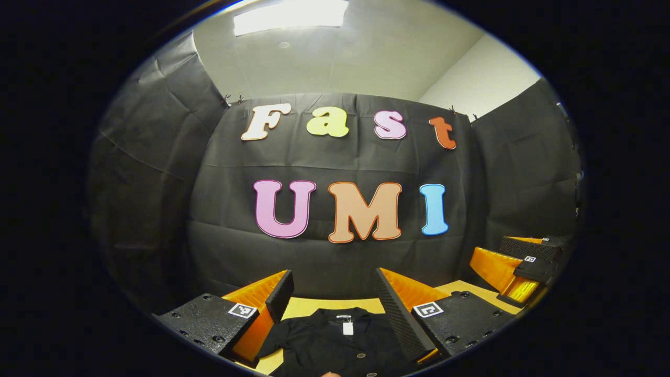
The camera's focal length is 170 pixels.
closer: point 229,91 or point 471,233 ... point 471,233
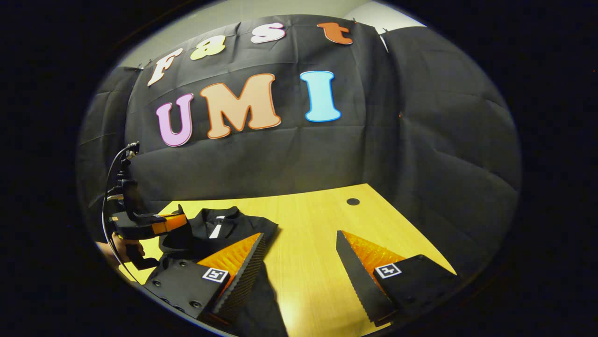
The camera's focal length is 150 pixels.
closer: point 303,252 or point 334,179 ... point 303,252
